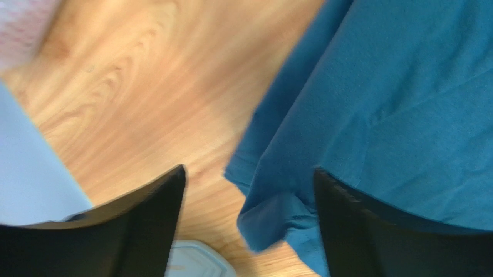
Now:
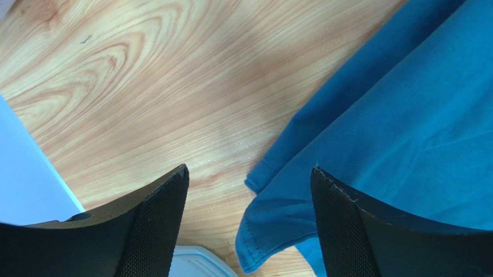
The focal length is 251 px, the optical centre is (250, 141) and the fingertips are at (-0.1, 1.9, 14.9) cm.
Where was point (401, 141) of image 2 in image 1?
[343, 122]
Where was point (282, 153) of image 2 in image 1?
[249, 144]
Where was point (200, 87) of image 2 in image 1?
[179, 95]
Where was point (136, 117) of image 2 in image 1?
[133, 127]
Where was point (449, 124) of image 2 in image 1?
[387, 98]
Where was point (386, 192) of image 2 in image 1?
[349, 171]
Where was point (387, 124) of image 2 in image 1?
[326, 109]
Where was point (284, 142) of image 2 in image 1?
[250, 135]
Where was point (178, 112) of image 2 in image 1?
[165, 119]
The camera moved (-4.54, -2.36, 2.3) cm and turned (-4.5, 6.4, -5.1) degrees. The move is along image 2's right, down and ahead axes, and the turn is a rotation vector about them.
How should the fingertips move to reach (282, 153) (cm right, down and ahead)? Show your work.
Same point in image 1: (249, 144)
Lens distortion: small
Corrected for the turn = (249, 144) rotated by (4.5, -6.4, 5.1) degrees = (221, 123)
Parallax in x = 221 - 282 = -61 px
Pixels from centre = 221 - 250 = -29 px
Depth = (focal length · move right - pixels from centre · move ahead) / parallax = (251 · (-4.54) - (-29) · 2.3) / (-61) = (-1139.54 - (-66.7)) / (-61) = -1072.84 / (-61) = 17.6 cm
Right of the camera = (x - centre x) · depth / focal length = (282 - 250) · 17.6 / 251 = 2.2 cm
Down from the camera = (y - centre y) · depth / focal length = (153 - 141) · 17.6 / 251 = 0.8 cm
Offset = (right, down, depth) - fingertips = (2.2, 0.8, 17.6) - (-0.1, 1.9, 14.9) = (2.3, -1.1, 2.7) cm
Between the fingers? no
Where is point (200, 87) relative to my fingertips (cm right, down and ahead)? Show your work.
Same point in image 1: (179, 95)
Lens distortion: small
Corrected for the turn = (179, 95) rotated by (4.5, -6.4, 5.1) degrees = (152, 64)
Parallax in x = 152 - 200 = -48 px
Pixels from centre = 152 - 250 = -98 px
Depth = (focal length · move right - pixels from centre · move ahead) / parallax = (251 · (-4.54) - (-98) · 2.3) / (-48) = (-1139.54 - (-225.4)) / (-48) = -914.14 / (-48) = 19.0 cm
Right of the camera = (x - centre x) · depth / focal length = (200 - 250) · 19.0 / 251 = -3.8 cm
Down from the camera = (y - centre y) · depth / focal length = (87 - 141) · 19.0 / 251 = -4.1 cm
Offset = (right, down, depth) - fingertips = (-3.8, -4.1, 19.0) - (-0.1, 1.9, 14.9) = (-3.7, -6.0, 4.1) cm
Between the fingers? no
